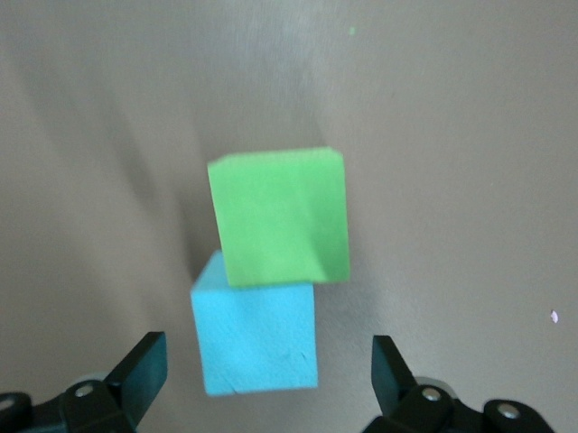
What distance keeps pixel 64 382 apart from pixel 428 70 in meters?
0.32

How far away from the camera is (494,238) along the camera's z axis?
23.0 centimetres

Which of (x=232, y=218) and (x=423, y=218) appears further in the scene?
(x=423, y=218)

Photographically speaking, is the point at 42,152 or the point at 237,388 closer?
the point at 237,388

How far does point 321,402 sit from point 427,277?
4.74 inches

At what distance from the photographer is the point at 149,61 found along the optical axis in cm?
19.7

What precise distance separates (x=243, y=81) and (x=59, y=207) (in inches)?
5.40

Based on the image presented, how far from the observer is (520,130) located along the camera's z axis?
0.699 ft

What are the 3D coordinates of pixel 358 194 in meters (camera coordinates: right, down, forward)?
(0.041, -0.016, 0.220)

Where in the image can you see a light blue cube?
[257, 330]

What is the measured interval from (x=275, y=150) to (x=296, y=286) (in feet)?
0.28

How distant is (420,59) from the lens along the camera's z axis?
201 millimetres

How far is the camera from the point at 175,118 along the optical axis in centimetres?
20.5

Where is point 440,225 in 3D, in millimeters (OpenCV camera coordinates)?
(96, 3, 226)

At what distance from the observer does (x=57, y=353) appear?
239 mm

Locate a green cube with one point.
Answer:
[279,217]

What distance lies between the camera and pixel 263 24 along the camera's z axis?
7.64 inches

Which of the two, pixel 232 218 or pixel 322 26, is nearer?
pixel 232 218

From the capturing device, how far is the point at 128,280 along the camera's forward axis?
228mm
